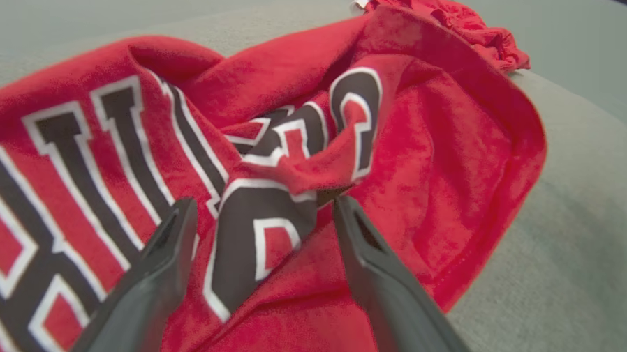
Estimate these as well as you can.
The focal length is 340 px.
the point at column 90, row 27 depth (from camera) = 525 mm
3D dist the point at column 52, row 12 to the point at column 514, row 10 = 1157 mm
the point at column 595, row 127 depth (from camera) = 333 mm
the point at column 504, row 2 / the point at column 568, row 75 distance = 289 mm
